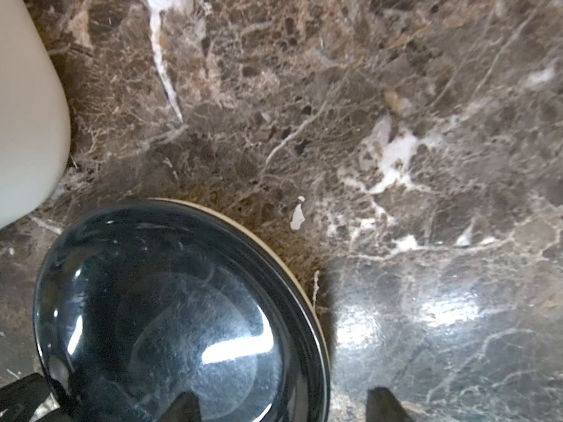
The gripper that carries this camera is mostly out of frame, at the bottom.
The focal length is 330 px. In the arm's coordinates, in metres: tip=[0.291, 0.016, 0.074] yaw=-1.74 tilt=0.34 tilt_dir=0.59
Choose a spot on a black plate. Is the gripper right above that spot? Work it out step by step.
Black plate: pixel (172, 307)
Where the gripper would land: (304, 332)
Offset right in the image ≈ -0.062 m
Offset up in the image ≈ 0.001 m
Image right, in the arm's axes = (cos(yaw), sin(yaw)) = (cos(-1.74), sin(-1.74)) = (-0.168, -0.986)
Image up, in the arm's axes = (-sin(yaw), cos(yaw)) = (0.986, -0.168)
Move = offset right * image right + offset up * image up = -0.062 * (-0.168, -0.986) + 0.001 * (0.986, -0.168) = (0.011, 0.061) m
New position = tip + move = (0.291, 0.016) + (0.011, 0.061) = (0.302, 0.077) m
Distance to move = sqrt(0.011^2 + 0.061^2) = 0.062 m
Lined up (within 0.02 m)? 0.062 >= 0.02, so no
